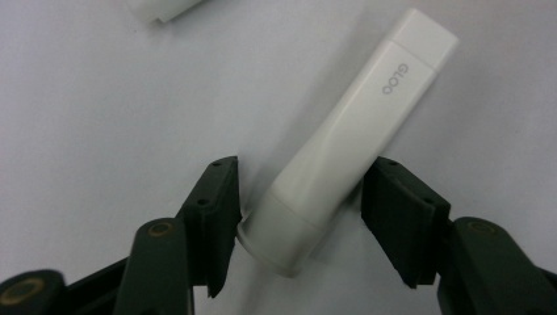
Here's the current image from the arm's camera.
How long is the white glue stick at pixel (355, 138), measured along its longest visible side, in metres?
0.083

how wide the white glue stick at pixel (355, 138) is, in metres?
0.017

